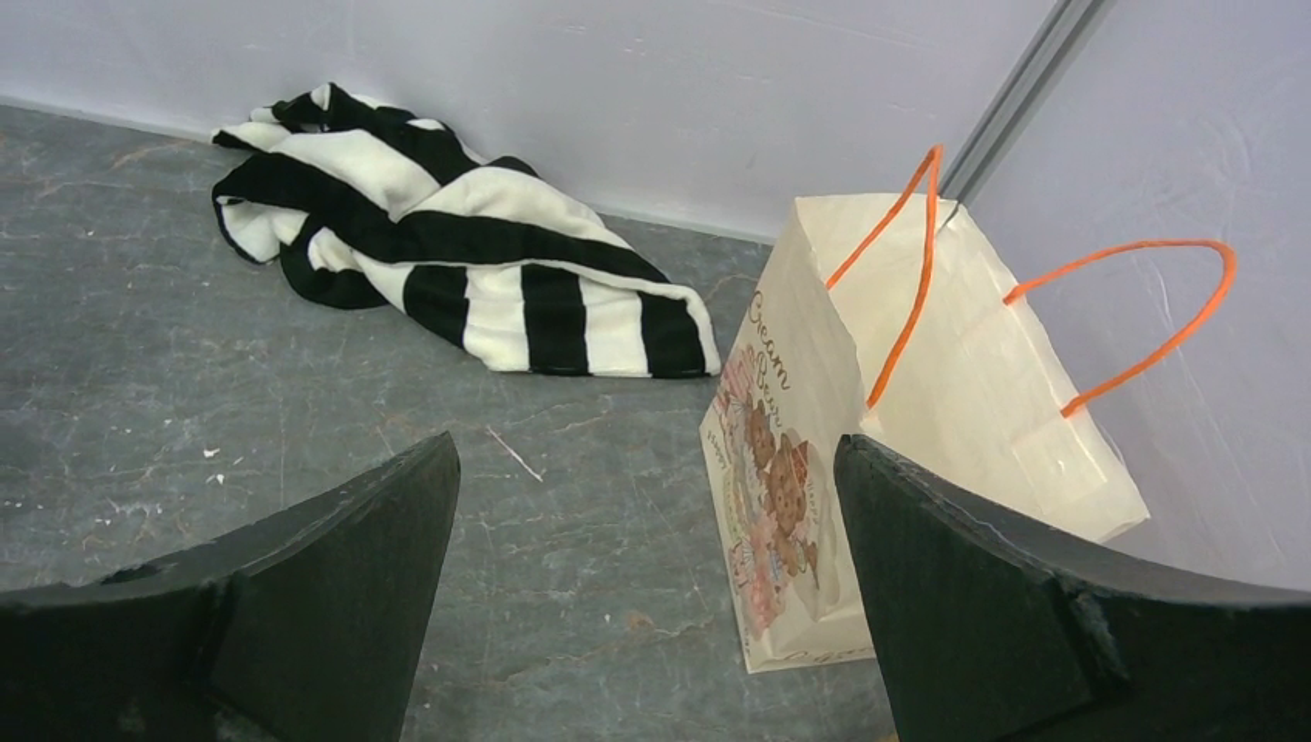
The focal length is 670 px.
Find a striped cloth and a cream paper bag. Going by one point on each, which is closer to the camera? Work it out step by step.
Striped cloth: at (407, 224), depth ≈ 61.7 cm
Cream paper bag: at (889, 302), depth ≈ 41.6 cm
Comparison: 41.6 < 61.7
Closer to the camera: cream paper bag
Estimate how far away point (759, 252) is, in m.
0.753
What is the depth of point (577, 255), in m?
0.673
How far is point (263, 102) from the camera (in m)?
0.697
